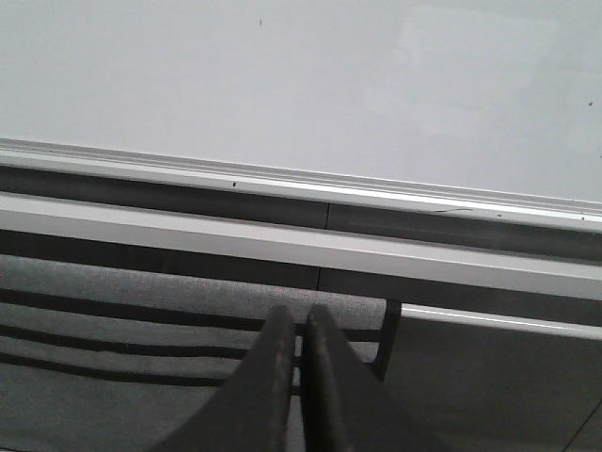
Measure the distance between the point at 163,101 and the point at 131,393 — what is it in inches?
11.51

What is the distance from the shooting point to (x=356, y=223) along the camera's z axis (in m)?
0.316

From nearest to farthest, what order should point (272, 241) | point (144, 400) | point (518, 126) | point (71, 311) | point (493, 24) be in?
point (493, 24) → point (518, 126) → point (272, 241) → point (71, 311) → point (144, 400)

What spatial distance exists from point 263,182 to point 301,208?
33 millimetres

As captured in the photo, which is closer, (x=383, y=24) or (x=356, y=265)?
(x=383, y=24)

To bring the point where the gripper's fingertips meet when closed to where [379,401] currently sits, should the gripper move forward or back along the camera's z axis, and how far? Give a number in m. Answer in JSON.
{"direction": "back", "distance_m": 0.043}

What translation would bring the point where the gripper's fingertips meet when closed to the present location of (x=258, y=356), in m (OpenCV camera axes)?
(-0.008, -0.006, -0.030)

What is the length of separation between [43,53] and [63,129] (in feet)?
0.154

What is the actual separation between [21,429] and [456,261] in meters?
0.488

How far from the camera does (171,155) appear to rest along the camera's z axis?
29.4 cm

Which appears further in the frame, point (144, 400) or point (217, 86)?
point (144, 400)

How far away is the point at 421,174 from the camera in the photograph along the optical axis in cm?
28.3

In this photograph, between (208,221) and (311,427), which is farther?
(208,221)

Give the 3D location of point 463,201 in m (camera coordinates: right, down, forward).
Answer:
(0.100, -0.003, 0.288)

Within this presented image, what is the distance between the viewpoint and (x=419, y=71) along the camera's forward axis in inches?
9.76

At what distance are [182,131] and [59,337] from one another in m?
0.230

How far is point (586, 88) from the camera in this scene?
0.803 feet

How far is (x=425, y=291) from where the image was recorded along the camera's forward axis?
34.5cm

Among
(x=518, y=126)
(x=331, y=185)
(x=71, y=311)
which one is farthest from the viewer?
(x=71, y=311)

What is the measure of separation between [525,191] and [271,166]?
0.155 meters

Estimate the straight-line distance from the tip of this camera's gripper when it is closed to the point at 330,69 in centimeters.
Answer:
17.4

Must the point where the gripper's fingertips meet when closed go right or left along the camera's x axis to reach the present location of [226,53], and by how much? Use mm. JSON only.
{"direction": "left", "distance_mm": 41}

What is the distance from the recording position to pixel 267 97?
266mm

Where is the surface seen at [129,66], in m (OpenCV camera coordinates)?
(-0.097, -0.079, 0.263)

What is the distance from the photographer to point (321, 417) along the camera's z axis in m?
0.078

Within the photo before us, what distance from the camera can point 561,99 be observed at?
24.9cm

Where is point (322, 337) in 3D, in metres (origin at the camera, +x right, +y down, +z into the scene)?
(0.004, 0.026, 0.094)
